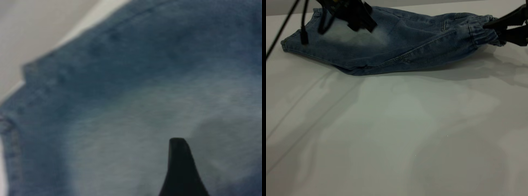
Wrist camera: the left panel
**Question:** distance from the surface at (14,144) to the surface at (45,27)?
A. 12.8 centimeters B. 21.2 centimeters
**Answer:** A.

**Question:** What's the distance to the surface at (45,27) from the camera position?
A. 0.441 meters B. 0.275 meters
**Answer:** B.

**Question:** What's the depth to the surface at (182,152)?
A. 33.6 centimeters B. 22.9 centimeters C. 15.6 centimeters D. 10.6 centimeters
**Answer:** D.

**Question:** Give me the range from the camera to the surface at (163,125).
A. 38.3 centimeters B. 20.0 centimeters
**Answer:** B.

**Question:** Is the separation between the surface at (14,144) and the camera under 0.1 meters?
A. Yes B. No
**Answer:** B.

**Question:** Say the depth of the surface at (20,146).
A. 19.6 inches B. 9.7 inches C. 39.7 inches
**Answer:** B.

